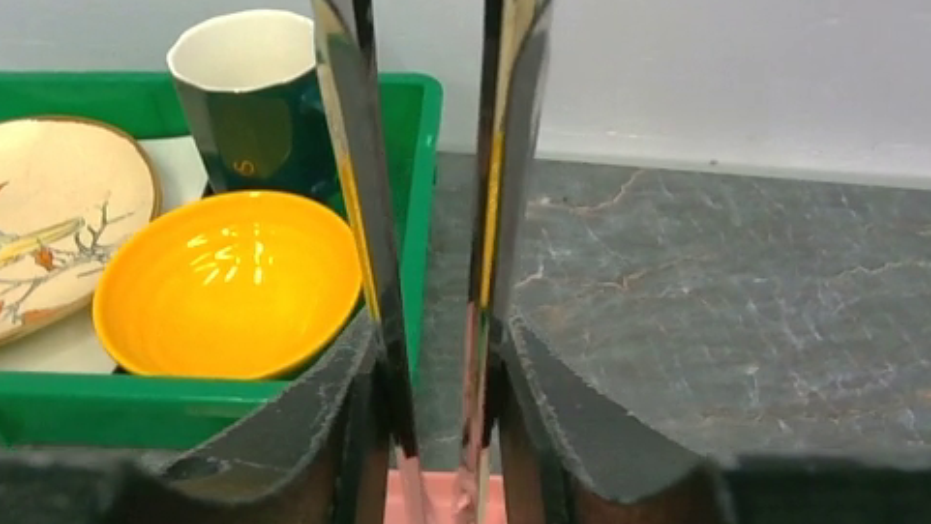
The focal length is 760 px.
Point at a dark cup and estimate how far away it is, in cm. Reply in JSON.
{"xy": [240, 66], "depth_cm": 41.6}
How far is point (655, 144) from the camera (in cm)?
52.6
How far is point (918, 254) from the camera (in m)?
0.439
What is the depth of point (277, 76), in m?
0.418
